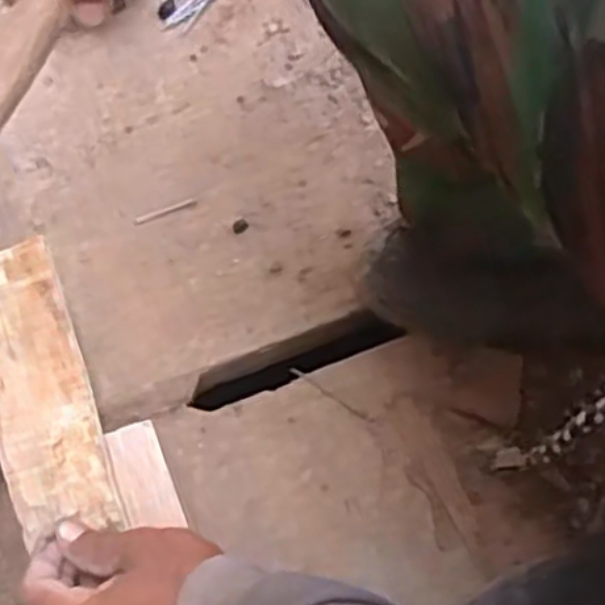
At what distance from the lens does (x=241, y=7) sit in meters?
0.797

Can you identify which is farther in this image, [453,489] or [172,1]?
[172,1]

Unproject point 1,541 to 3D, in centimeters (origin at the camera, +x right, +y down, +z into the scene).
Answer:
(-22.7, 18.1, 64.7)

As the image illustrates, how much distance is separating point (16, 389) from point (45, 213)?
0.173m

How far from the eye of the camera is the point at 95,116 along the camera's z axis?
743 mm

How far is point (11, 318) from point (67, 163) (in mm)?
170

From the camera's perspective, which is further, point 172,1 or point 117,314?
point 172,1

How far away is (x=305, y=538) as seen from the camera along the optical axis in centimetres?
66.1

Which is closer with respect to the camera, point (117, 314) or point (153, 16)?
point (117, 314)

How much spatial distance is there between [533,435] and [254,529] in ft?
0.733

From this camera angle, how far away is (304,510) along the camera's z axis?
666 millimetres

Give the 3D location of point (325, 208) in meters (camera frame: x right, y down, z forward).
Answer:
(0.017, -0.076, 0.744)

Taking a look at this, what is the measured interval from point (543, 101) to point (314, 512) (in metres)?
0.367

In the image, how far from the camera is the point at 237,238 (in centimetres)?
72.3

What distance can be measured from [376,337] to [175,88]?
0.277 meters

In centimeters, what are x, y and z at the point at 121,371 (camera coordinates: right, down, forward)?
(-14.0, 5.4, 67.6)

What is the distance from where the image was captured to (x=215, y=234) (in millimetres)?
722

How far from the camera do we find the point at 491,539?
0.677m

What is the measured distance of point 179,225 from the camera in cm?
72.1

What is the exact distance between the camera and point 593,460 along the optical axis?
701 millimetres

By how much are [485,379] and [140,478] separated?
0.278 metres
